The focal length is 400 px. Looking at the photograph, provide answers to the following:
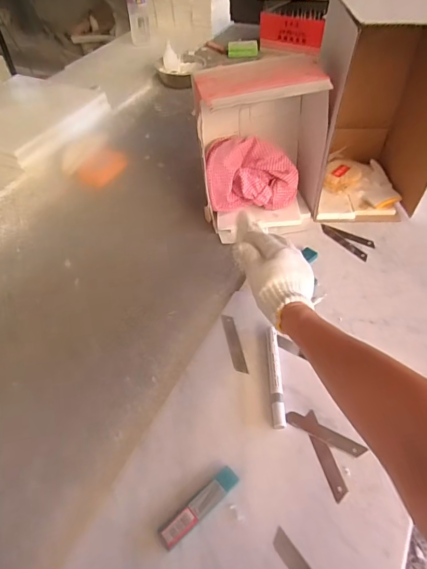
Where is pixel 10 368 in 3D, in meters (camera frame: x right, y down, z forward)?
(-0.280, 0.116, 0.552)

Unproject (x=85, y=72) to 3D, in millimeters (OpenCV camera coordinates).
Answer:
(-368, -610, 1153)

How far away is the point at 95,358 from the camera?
567 millimetres

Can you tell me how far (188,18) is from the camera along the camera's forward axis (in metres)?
1.347

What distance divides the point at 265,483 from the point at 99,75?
1.137m

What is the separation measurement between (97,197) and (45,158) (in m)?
0.171

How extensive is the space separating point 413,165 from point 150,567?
2.326ft

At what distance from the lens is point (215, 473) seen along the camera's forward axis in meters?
0.447

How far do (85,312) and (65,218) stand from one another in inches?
9.29

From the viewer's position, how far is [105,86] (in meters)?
1.091

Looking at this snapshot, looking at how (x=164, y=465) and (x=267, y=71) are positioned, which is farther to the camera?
(x=267, y=71)

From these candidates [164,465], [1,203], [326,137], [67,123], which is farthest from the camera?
[67,123]

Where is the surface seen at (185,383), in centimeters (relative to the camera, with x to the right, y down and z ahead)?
(-3.7, 13.1, 52.8)

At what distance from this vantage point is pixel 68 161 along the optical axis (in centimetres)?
85.9

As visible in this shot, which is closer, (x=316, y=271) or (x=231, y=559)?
(x=231, y=559)

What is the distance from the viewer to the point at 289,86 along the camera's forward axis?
54.8 cm

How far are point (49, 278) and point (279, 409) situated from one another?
0.427 meters

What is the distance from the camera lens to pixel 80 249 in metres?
0.704

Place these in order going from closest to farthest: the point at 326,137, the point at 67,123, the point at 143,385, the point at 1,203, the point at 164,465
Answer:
the point at 164,465 → the point at 143,385 → the point at 326,137 → the point at 1,203 → the point at 67,123

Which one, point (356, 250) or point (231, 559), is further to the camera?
point (356, 250)

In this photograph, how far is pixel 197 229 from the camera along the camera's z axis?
698mm

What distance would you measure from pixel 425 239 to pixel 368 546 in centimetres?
49.6

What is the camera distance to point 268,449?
1.526ft
